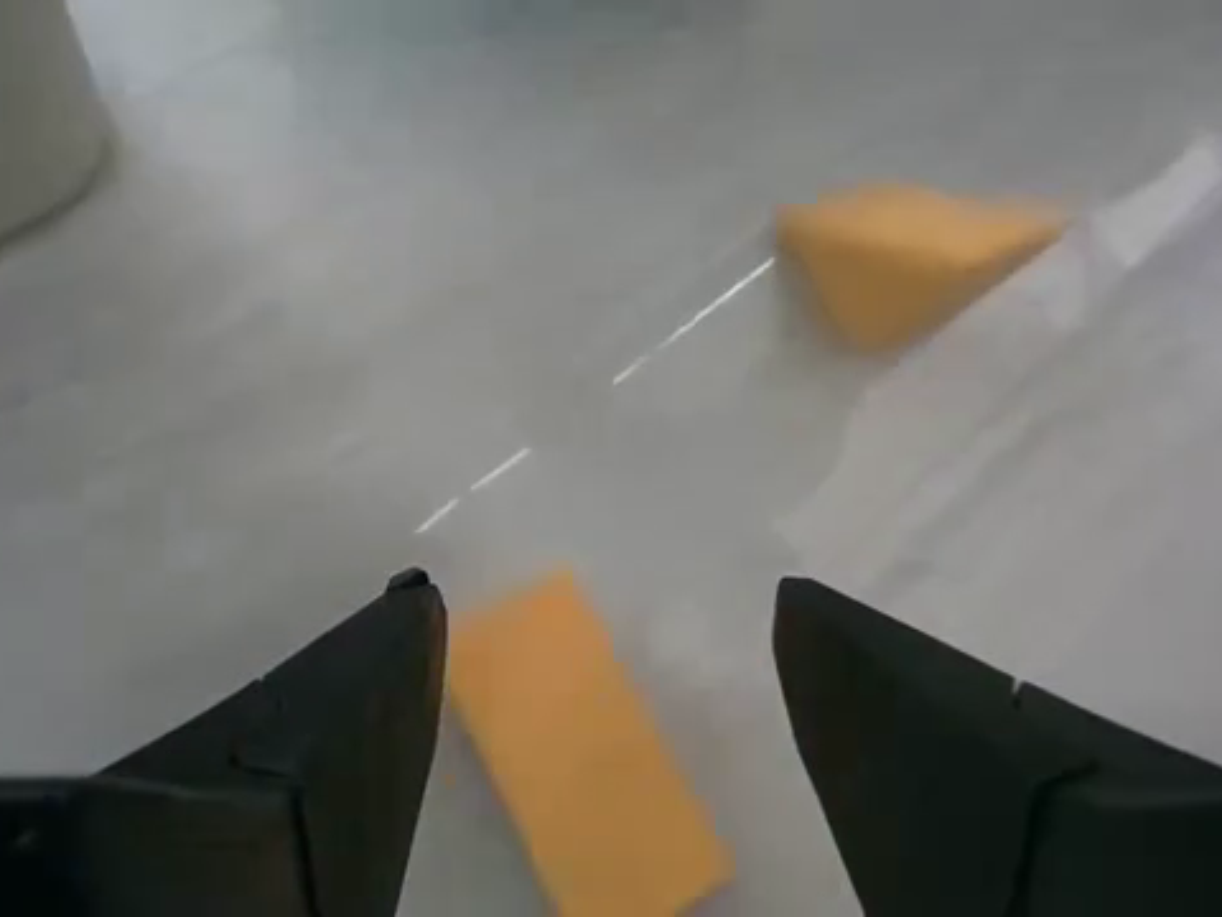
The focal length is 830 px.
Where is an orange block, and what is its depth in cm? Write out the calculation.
Location: (609, 813)
Edges: (504, 799), (652, 725)
Apparent size = √((652 − 504)² + (799 − 725)²) = 165 px
True size ≈ 3.0 cm
Distance from the camera = focal length × true size / apparent size = 830 × 3.0 / 165 = 15.1 cm
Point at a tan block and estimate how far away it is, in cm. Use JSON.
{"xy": [902, 250], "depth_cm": 19.3}
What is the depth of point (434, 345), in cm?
19.1
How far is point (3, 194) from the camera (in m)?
0.162
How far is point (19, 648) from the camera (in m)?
0.160
